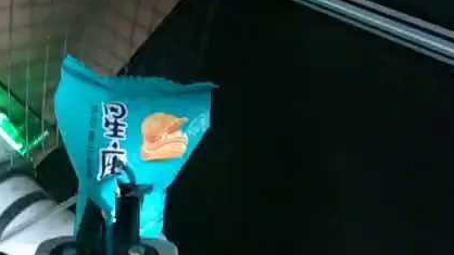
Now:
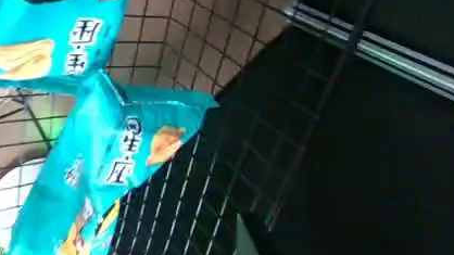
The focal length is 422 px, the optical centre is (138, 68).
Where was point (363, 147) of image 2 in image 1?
[285, 77]
